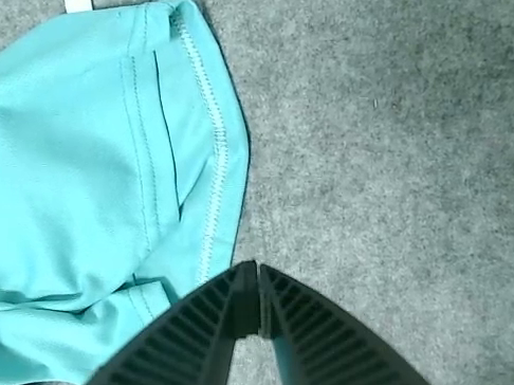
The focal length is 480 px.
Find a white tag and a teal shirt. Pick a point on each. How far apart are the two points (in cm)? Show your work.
White tag: pixel (81, 2), depth: about 20.2 cm
Teal shirt: pixel (98, 139), depth: about 20.7 cm
Offset in the image plane: about 5.6 cm
Depth offset = 20.7 - 20.2 = 0.5 cm
Straight-line distance = sqrt(offset in the image plane^2 + depth offset^2) = sqrt(5.6^2 + 0.5^2) = 5.6 cm
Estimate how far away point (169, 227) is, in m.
0.215
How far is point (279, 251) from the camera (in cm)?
23.0
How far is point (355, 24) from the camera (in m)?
0.201
